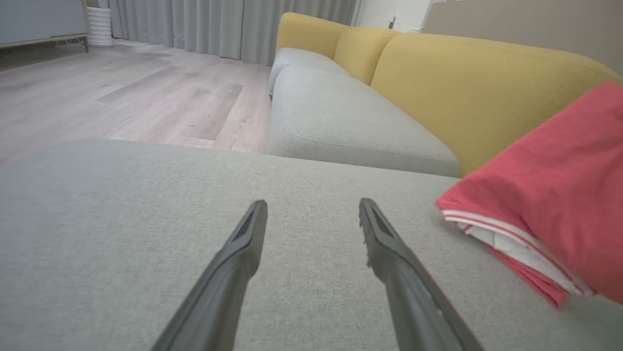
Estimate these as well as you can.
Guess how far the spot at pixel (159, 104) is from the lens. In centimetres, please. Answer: about 143.1 cm
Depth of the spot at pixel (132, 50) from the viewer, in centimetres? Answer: about 251.0 cm
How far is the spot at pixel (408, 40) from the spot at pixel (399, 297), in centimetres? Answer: about 149.2 cm
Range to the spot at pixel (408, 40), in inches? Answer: about 48.4 in
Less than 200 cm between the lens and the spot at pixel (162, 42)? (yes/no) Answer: no
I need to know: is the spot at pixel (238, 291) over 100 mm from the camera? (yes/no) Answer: no
